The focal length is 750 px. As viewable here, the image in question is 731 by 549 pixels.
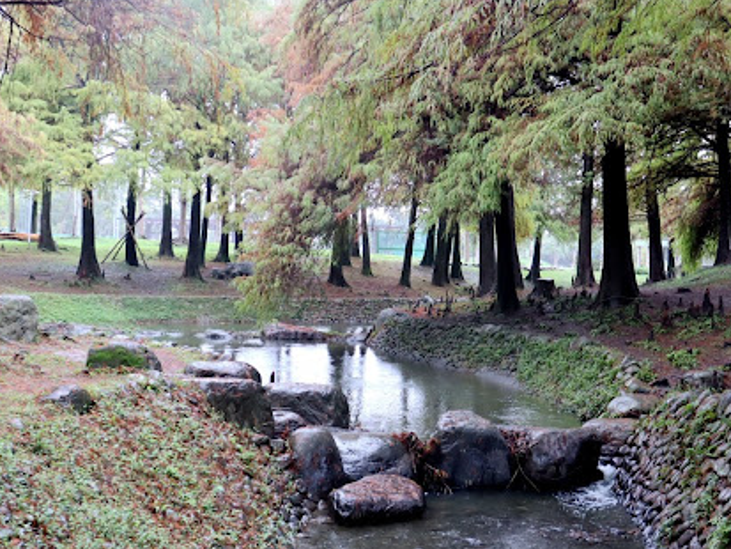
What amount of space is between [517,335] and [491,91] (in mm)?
5151

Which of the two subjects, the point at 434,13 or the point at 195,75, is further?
the point at 195,75

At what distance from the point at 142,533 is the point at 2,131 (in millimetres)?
14979

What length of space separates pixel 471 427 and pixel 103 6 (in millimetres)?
7712

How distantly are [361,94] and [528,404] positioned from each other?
19.8 feet

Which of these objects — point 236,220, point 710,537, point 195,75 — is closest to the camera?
point 710,537

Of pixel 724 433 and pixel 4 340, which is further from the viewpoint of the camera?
pixel 4 340

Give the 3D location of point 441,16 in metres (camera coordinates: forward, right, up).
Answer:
(7.83, 0.79, 2.66)

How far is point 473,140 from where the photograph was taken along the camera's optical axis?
13572 mm

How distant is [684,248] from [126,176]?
20239mm

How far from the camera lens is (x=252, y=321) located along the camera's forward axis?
24.0 m

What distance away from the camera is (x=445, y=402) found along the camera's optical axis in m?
12.4

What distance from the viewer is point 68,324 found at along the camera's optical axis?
15.7 m

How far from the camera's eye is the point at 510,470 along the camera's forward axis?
27.5 feet

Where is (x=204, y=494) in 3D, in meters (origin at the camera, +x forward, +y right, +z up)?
(6.11, -1.31, -1.79)

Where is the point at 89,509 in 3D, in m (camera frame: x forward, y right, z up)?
(4.73, -1.73, -1.47)

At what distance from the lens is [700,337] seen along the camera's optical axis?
1184 centimetres

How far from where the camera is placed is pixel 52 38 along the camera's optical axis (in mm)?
11258

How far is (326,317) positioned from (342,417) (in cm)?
1581

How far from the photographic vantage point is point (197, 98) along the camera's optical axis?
27.6 meters

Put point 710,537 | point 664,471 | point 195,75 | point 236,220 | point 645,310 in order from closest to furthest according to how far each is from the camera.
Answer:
point 710,537 → point 664,471 → point 195,75 → point 645,310 → point 236,220

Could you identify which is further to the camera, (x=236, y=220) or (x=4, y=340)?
(x=236, y=220)

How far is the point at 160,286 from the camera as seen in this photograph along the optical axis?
26624 mm
